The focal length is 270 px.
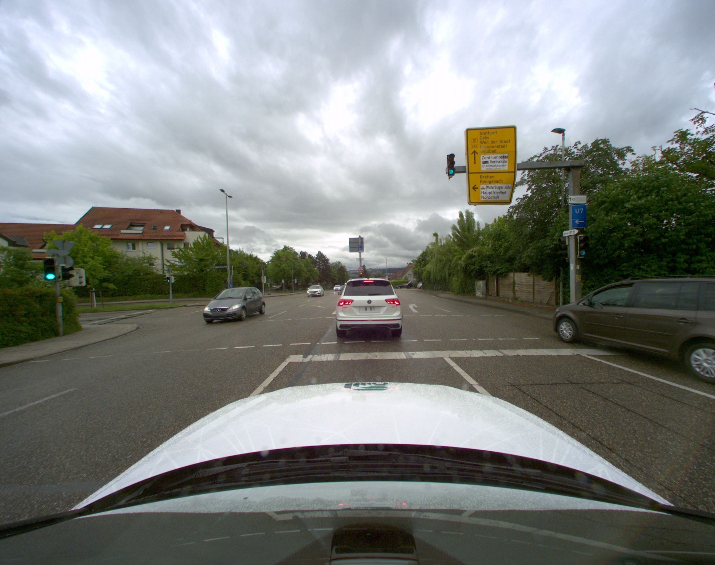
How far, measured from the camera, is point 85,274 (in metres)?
14.0

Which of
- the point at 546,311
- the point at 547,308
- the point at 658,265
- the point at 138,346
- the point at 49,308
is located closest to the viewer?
the point at 138,346

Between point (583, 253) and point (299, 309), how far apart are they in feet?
46.1

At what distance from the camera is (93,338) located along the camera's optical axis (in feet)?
31.3

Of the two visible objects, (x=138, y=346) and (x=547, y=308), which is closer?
(x=138, y=346)

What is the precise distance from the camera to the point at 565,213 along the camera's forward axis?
1181 centimetres

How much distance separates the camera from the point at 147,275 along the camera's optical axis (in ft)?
119

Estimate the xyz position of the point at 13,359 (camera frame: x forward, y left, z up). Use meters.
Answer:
(6.58, 8.58, -1.92)

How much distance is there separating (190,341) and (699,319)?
35.9 feet

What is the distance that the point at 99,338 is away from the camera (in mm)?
9646

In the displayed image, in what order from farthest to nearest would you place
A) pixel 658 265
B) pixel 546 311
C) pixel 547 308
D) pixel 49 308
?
1. pixel 547 308
2. pixel 546 311
3. pixel 49 308
4. pixel 658 265

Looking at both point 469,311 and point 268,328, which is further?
point 469,311

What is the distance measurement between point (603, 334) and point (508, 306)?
10.0m

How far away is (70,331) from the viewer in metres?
10.7

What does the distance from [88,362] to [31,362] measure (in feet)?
5.74

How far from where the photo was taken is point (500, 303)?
55.1ft

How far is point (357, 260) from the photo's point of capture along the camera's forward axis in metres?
37.2

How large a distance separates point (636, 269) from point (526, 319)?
3.95 m

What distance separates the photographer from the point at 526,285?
16.7 m

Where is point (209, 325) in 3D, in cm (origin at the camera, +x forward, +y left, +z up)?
(1163, 665, -189)

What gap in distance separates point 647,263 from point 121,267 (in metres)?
48.1

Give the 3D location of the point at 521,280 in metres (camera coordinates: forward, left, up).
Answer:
(17.13, -10.20, 0.05)
